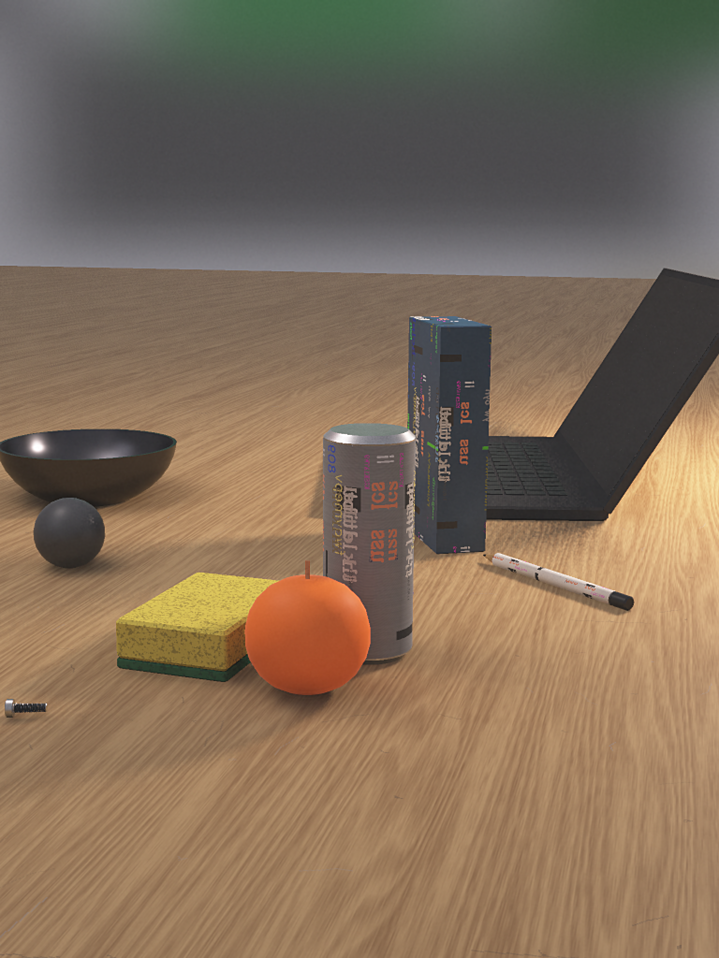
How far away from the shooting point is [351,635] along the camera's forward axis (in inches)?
26.83

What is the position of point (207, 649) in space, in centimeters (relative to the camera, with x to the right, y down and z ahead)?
(-8.4, 9.4, 71.9)

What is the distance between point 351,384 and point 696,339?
89.1 cm

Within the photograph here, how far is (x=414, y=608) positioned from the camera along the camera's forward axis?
2.812ft

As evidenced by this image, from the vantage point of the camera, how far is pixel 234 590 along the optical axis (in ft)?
2.60

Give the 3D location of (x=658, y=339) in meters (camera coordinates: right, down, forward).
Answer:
(0.287, -0.134, 1.249)

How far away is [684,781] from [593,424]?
2.409 feet

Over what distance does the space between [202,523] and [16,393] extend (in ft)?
2.76

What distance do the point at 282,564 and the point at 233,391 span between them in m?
0.94

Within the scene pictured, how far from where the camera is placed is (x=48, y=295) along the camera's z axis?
389.3 centimetres

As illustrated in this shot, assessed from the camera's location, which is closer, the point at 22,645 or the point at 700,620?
the point at 22,645

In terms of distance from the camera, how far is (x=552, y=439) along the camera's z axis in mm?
1429

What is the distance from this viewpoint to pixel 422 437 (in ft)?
3.33

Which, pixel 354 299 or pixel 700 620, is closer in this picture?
pixel 700 620

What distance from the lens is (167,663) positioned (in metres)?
0.73

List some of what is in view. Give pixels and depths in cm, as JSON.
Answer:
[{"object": "bowl", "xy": [87, 474], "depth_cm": 109.3}, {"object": "ball", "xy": [69, 532], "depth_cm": 91.9}]

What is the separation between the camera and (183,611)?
0.75m

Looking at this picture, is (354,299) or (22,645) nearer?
(22,645)
